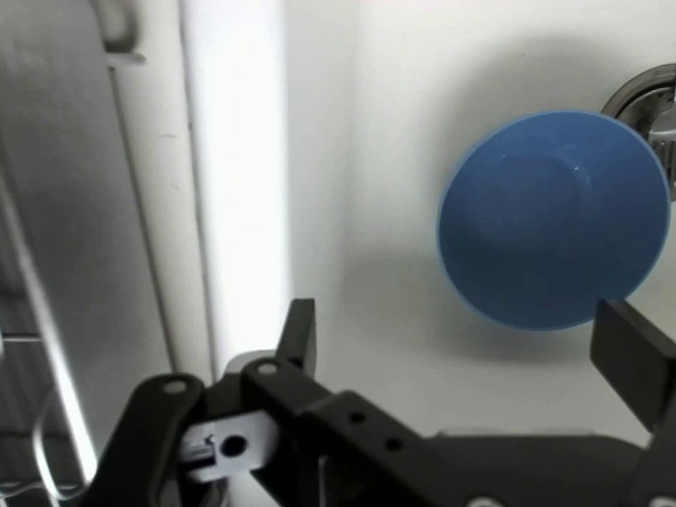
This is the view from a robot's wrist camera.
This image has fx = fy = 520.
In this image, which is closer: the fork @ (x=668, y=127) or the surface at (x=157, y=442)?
surface at (x=157, y=442)
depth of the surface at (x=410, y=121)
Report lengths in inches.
16.3
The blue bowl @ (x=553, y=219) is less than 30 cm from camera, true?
No.
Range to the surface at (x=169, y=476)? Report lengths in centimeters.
8.6
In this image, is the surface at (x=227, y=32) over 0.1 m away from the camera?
Yes.
